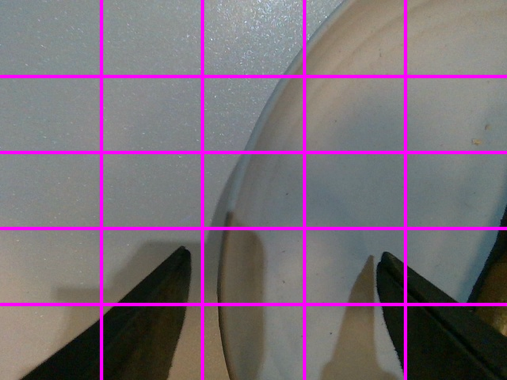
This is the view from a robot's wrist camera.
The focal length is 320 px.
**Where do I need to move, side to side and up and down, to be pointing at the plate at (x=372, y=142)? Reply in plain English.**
Move 3.1 cm to the right and 3.2 cm up to align with the plate at (x=372, y=142).

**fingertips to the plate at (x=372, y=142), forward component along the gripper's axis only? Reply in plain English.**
2.1 cm more.

